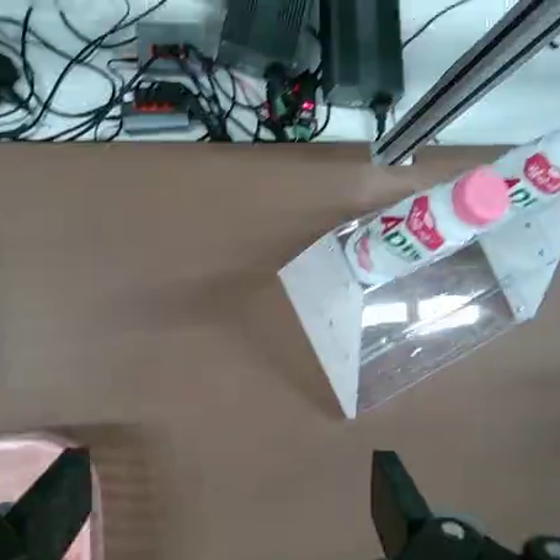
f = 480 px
Prompt: What is the remaining forward travel for the fingers to reach the bottle at 414,233?
Response: 26.2 cm

Prompt: What is the remaining forward travel for the fingers to reach the pink cap at 480,196?
Response: 21.0 cm

Prompt: Where do I need to move, side to side and up and down, to be pointing at the bottle at 414,233?
Response: right by 13.5 cm, up by 7.7 cm

